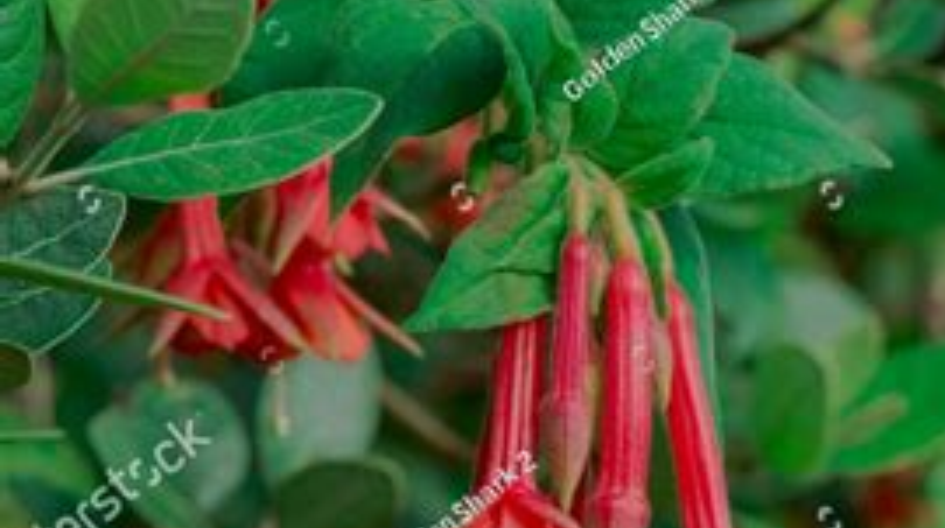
Roughly how long would you say the green leaf located at (x=232, y=145) is? Measure in cm. A rough figure will do. Just the number.
4
depth from camera for the drooping flower cluster located at (x=596, y=526)
Measure in cm. A rough figure will do. Just the number.
53
How much distance separates the camera from the green leaf located at (x=232, y=145)? Measure in cm. A rough figure will do. Just the number.
51
